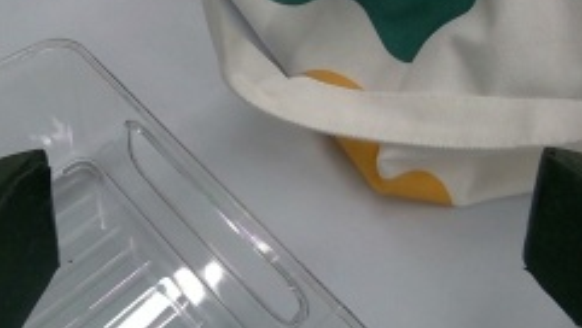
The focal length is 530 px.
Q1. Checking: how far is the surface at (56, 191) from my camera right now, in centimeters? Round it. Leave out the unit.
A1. 23

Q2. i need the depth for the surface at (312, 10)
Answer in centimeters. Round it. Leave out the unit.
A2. 27

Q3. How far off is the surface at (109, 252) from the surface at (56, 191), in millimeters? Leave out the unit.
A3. 38

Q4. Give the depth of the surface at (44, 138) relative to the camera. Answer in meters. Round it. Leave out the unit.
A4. 0.24

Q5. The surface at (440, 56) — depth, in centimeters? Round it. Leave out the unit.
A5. 24

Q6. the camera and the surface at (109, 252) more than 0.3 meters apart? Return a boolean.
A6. false

